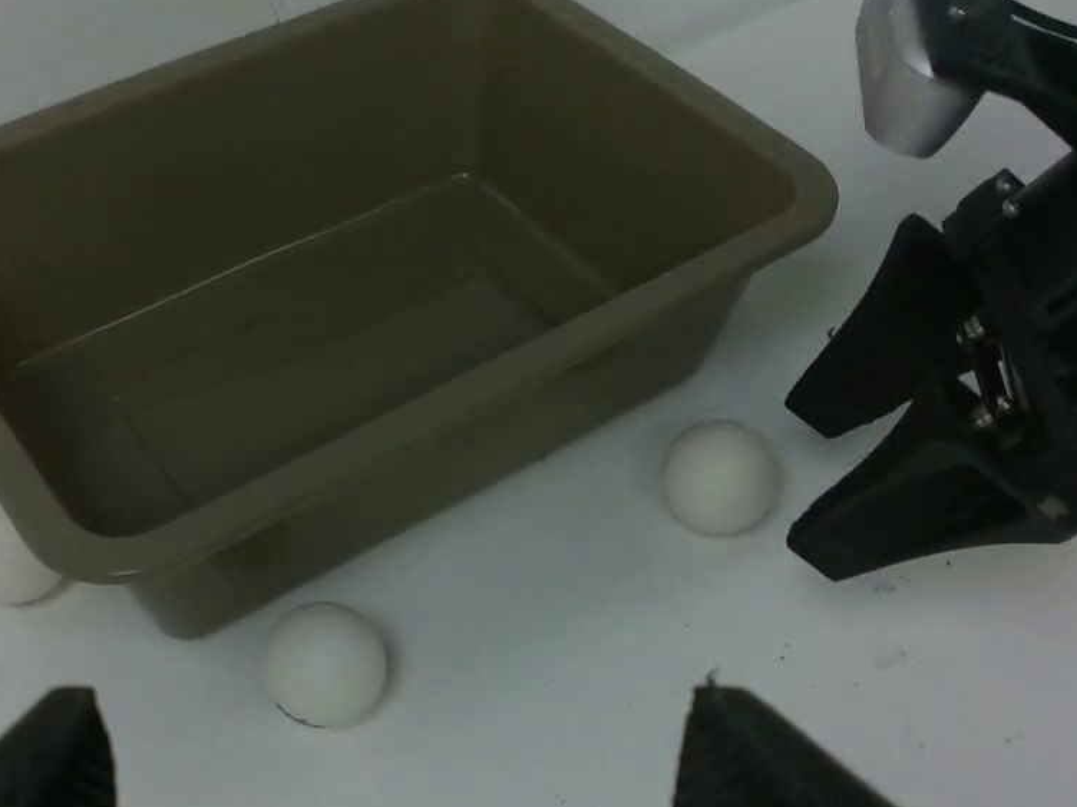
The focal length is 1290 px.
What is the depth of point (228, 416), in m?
0.525
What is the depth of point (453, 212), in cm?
60.9
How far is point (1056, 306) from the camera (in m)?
0.338
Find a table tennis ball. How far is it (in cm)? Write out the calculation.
Pixel: (324, 658)
Edge pixels: (311, 726), (341, 605)
Size in pixels = √((341 - 311)² + (726 - 605)²) = 125 px
True size ≈ 4.0 cm
Distance = focal length × true size / size in pixels = 1290 × 4.0 / 125 = 41.3 cm
